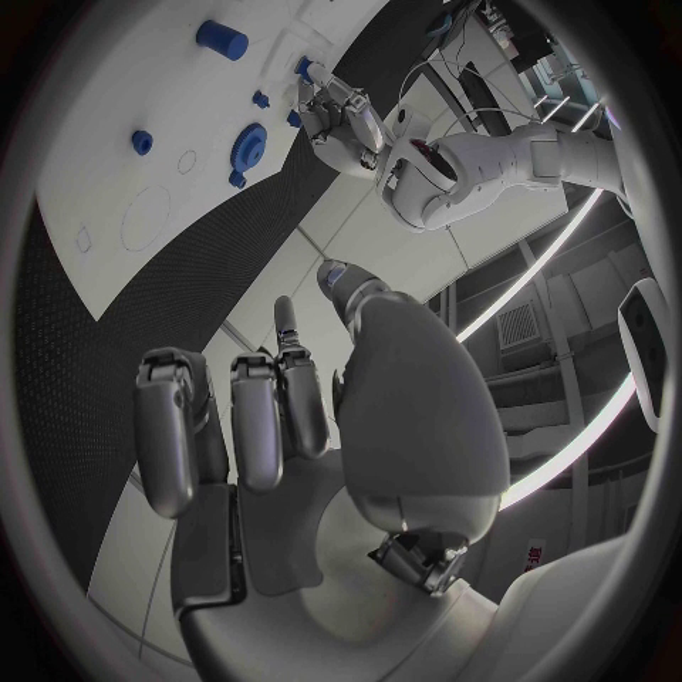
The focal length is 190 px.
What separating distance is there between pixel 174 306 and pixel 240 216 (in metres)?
0.200

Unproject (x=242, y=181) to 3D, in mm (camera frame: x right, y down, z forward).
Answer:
(-133, -182, 219)

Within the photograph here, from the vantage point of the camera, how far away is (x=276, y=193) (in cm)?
43.9

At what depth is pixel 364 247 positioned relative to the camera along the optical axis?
1320 millimetres

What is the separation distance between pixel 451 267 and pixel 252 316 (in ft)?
5.067

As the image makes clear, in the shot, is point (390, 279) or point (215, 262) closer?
point (215, 262)

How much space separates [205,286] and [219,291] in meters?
0.133

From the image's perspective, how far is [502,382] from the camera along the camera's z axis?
5.825 feet

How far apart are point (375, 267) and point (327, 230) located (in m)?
0.406

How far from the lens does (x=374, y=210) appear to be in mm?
1235

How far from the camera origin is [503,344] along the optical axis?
188.8 cm

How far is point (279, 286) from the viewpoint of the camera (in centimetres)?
129.0

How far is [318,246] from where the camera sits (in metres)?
1.309

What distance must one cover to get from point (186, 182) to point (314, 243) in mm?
1232

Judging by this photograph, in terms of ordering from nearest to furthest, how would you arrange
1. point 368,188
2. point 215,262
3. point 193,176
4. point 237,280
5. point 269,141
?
1. point 193,176
2. point 269,141
3. point 215,262
4. point 237,280
5. point 368,188

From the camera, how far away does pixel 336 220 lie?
4.134 ft

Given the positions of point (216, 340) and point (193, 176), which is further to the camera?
point (216, 340)

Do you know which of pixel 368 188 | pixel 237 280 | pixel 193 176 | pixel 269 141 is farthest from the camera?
pixel 368 188

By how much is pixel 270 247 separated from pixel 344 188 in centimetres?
74.5

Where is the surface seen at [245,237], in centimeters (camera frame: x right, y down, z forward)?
(-24.0, -21.9, 45.2)

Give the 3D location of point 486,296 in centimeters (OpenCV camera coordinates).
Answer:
(242.9, -58.1, 252.1)

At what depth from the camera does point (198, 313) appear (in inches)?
17.40
